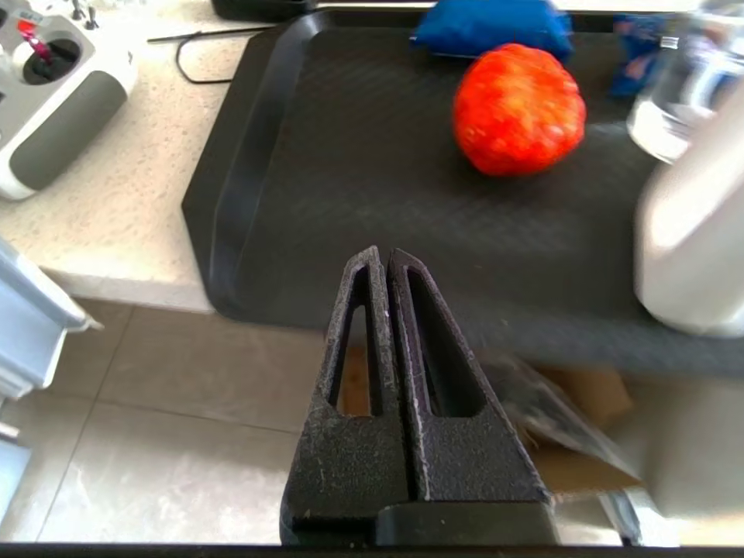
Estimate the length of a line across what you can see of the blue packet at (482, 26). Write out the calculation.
Real size ≈ 11.0 cm
Opposite edges: (420, 24), (570, 31)
Size in the image = √((570 - 420)² + (31 - 24)²) = 150 px
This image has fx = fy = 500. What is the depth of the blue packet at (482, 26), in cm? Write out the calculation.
Depth = focal length × real size / size in the image = 500 × 11.0 / 150 = 36.7 cm
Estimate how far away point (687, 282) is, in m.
0.252
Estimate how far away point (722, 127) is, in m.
0.250
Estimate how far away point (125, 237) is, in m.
0.347
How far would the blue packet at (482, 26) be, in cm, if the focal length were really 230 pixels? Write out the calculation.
Depth = focal length × real size / size in the image = 230 × 11.0 / 150 = 16.9 cm
